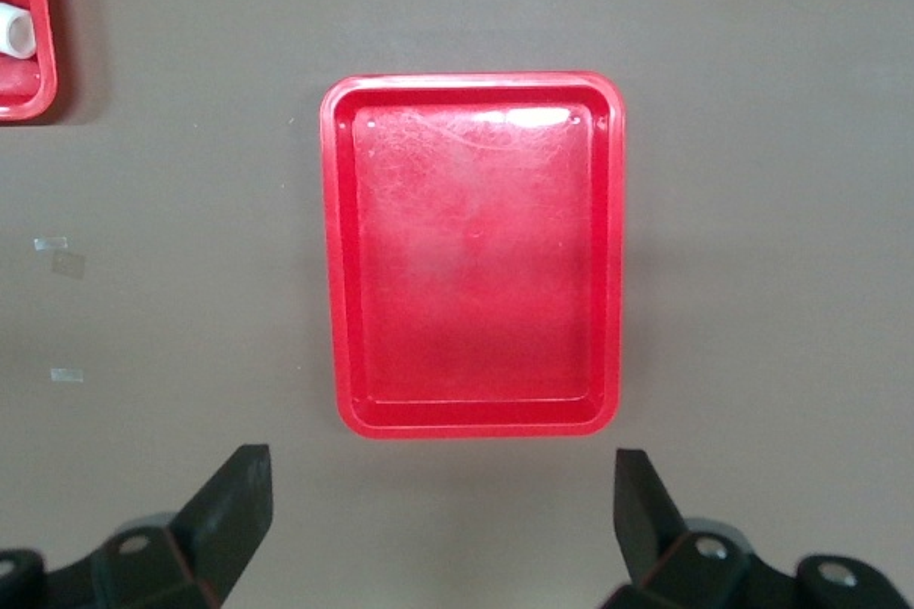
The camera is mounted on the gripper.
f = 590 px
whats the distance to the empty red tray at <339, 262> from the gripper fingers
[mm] 382 mm
